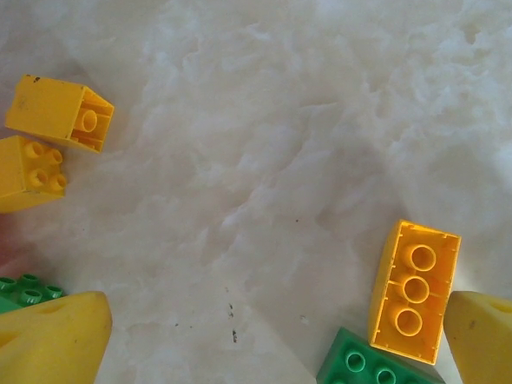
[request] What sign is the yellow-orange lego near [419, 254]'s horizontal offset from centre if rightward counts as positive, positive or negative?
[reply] positive
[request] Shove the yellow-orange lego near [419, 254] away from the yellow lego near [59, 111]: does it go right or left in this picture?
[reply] right
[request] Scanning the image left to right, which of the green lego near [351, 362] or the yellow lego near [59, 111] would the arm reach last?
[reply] the green lego
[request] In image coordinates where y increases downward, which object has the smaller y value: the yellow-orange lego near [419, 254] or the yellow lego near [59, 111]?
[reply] the yellow lego
